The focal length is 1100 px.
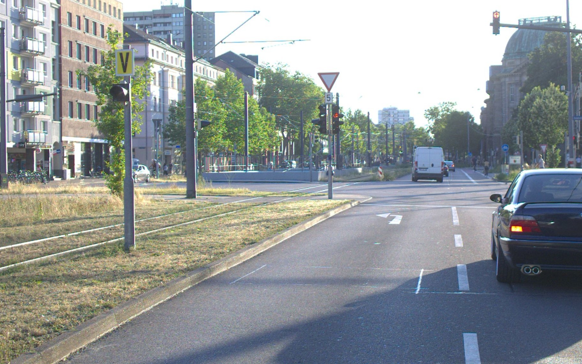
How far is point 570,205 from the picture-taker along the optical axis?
12.4 meters

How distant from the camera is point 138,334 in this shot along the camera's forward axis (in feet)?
30.9

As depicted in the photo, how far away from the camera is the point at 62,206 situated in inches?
1282

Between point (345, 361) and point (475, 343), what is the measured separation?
1.45 meters

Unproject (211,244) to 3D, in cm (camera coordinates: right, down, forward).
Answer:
(-130, 101, 1787)

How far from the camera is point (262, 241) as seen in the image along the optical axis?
18218 millimetres

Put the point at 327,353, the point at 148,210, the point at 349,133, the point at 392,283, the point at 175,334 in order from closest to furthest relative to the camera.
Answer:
the point at 327,353
the point at 175,334
the point at 392,283
the point at 148,210
the point at 349,133

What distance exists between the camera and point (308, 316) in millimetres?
10695

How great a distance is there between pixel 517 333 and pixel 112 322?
3550 millimetres

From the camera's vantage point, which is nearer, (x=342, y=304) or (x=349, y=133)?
(x=342, y=304)

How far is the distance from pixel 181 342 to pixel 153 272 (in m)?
4.48

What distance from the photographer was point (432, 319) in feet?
34.6

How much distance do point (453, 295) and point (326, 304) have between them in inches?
71.3

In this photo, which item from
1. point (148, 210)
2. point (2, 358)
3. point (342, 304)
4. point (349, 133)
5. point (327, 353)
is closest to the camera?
point (2, 358)

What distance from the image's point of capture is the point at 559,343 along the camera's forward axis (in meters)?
9.25

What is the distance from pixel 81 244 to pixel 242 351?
36.2ft

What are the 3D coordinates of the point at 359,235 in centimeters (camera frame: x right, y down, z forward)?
(132, 102, 2099)

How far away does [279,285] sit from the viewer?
1306 centimetres

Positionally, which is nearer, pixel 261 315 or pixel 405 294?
pixel 261 315

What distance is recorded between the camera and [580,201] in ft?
39.8

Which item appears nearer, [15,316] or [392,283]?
[15,316]

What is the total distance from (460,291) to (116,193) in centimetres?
2671

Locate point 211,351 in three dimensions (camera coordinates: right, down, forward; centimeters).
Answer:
(-63, 134, 871)
